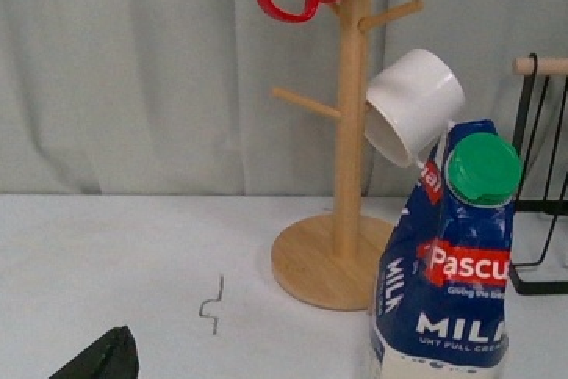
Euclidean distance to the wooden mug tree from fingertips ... 425 millimetres.
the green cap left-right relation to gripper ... Right.
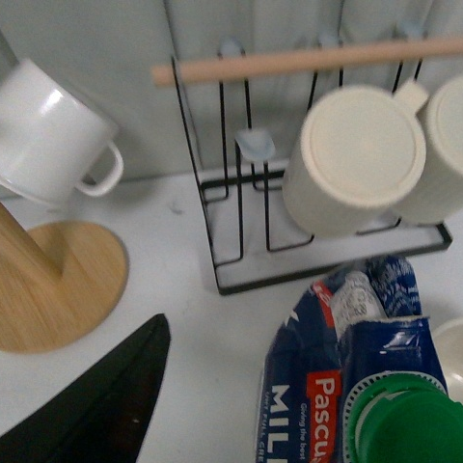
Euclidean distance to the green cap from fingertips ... 32 millimetres.
